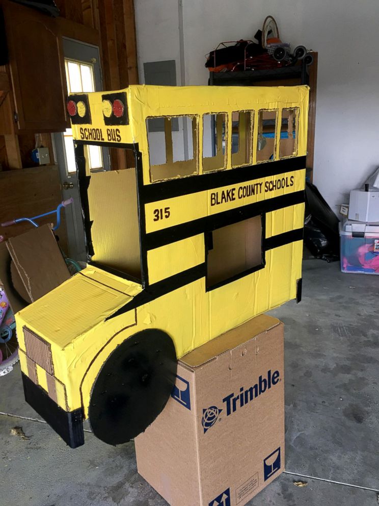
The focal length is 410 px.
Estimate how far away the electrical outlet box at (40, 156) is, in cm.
344.3
